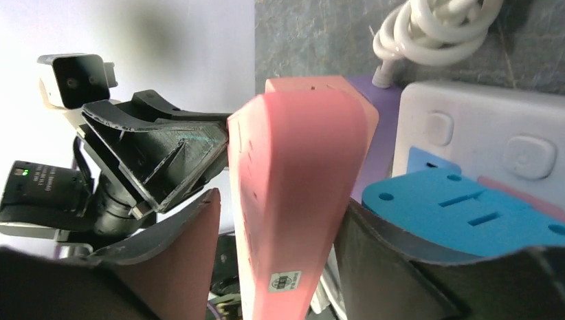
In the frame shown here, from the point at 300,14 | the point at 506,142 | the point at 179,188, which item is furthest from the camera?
the point at 300,14

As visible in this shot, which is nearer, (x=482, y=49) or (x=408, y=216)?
(x=408, y=216)

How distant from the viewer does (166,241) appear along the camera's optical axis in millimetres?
81

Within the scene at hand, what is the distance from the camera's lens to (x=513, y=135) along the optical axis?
0.115 metres

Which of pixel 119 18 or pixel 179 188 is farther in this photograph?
pixel 119 18

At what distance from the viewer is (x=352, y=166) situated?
9.0 centimetres

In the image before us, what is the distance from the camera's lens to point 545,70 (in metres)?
0.128

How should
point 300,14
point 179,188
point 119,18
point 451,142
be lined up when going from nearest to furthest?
point 451,142 → point 179,188 → point 300,14 → point 119,18

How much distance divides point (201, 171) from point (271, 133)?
137mm

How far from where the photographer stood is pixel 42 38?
49.2cm

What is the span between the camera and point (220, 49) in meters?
0.599

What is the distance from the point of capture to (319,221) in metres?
0.103

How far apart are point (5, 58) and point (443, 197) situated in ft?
2.214

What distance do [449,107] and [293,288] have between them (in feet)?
0.359

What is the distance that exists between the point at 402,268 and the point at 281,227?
0.047 meters

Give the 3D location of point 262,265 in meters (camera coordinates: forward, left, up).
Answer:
(0.114, 0.008, -0.041)

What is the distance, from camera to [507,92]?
0.128 metres

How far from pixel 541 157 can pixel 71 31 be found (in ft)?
2.105

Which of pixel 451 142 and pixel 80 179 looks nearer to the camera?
pixel 451 142

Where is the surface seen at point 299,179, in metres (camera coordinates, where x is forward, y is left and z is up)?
(0.089, -0.005, -0.006)

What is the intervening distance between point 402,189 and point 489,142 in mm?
40

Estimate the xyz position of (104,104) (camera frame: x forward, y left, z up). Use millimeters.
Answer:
(232, 141, 44)

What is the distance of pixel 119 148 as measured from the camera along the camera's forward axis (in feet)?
0.724
